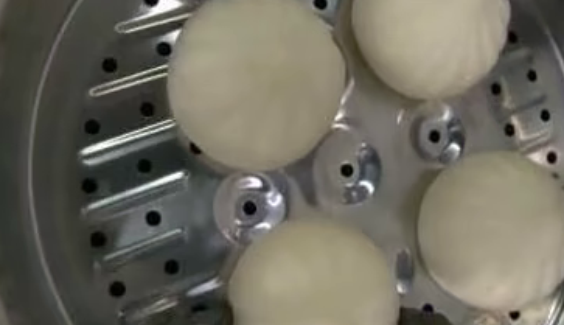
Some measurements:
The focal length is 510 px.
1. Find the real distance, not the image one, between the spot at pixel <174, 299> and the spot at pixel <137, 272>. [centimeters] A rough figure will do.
Approximately 2 centimeters.
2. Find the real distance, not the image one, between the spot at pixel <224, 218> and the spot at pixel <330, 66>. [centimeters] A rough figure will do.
Approximately 8 centimeters.
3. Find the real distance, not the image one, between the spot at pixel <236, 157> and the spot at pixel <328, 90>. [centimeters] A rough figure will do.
Approximately 5 centimeters.
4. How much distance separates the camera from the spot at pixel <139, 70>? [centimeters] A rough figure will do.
It's 23 centimeters away.
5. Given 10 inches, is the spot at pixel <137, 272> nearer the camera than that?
Yes.
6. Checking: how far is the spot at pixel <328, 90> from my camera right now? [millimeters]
I'd say 211 millimeters.
